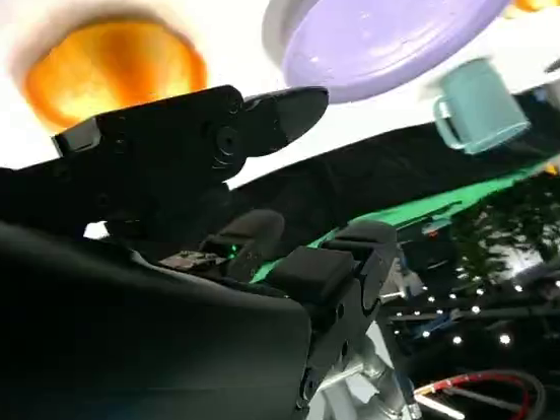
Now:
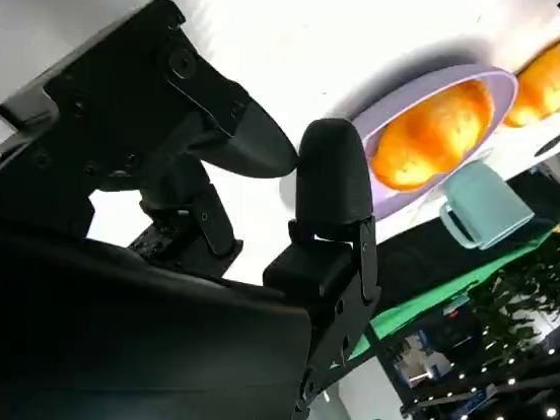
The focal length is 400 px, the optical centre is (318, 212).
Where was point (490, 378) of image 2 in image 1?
[457, 304]
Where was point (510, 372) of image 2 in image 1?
[477, 302]
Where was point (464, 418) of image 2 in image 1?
[426, 334]
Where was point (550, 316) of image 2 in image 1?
[524, 254]
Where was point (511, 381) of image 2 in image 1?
[475, 309]
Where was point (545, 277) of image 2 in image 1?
[528, 217]
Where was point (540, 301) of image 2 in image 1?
[518, 240]
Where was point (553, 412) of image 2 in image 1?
[507, 339]
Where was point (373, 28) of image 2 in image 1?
out of view
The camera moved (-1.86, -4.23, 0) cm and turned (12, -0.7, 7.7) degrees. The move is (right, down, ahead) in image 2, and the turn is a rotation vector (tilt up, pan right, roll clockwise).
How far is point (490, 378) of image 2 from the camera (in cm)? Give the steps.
Same point in image 1: (457, 304)
Lens distortion: small
Without the rotation = (457, 304) rotated by (-12, 0.7, -7.7) degrees = (490, 376)
Shift in y = 376 - 378 = -2 px, too small to triangulate
Depth: about 453.9 cm
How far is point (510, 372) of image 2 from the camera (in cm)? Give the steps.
Same point in image 1: (477, 302)
Lens distortion: small
Without the rotation = (477, 302) rotated by (-12, 0.7, -7.7) degrees = (511, 371)
Shift in x = 511 - 510 = 1 px, too small to triangulate
Depth: about 435.8 cm
